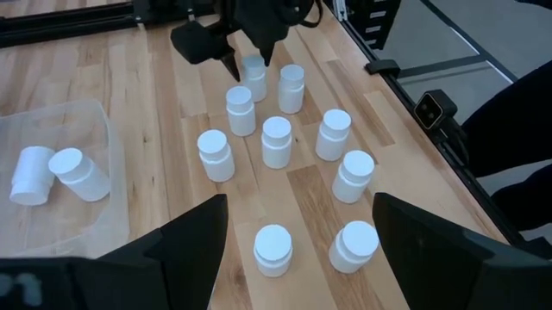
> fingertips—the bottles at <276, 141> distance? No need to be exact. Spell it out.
Two hundred forty-three millimetres
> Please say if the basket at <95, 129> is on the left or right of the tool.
Left
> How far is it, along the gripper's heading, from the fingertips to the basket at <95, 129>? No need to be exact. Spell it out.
Three hundred twenty-nine millimetres
